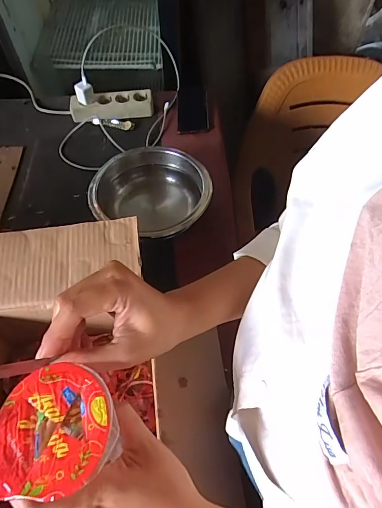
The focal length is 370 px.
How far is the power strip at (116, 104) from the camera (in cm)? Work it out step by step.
Edge pixels: (69, 109), (153, 103)
True size ≈ 20.7 cm
Apparent size = √((153 − 69)² + (109 − 103)²) = 84 px
Depth = focal length × true size ÷ apparent size = 370 × 20.7 ÷ 84 = 91.2 cm
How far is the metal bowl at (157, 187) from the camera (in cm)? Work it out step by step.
Edge pixels: (87, 193), (212, 192)
True size ≈ 24.6 cm
Apparent size = √((212 − 87)² + (193 − 192)²) = 125 px
Depth = focal length × true size ÷ apparent size = 370 × 24.6 ÷ 125 = 72.8 cm
